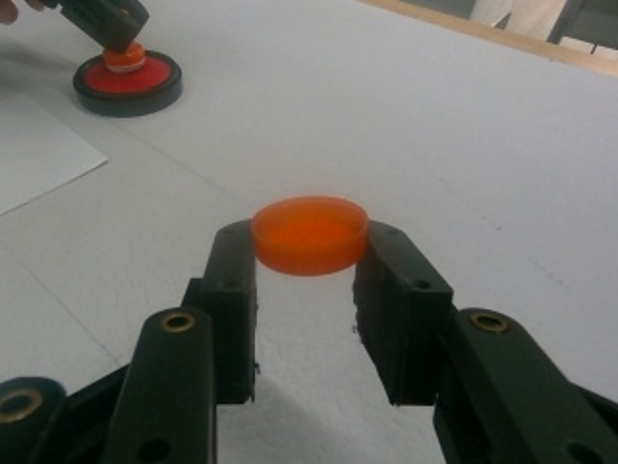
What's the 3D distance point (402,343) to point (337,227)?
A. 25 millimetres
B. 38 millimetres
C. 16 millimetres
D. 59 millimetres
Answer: B. 38 millimetres
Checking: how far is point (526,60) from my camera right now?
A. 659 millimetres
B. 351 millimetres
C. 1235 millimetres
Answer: B. 351 millimetres
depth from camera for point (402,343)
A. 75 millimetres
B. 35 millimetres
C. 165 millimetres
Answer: A. 75 millimetres
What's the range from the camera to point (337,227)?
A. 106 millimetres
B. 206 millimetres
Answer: A. 106 millimetres
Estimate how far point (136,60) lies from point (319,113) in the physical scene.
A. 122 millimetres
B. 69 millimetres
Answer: A. 122 millimetres
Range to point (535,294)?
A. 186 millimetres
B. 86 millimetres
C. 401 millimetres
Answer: A. 186 millimetres
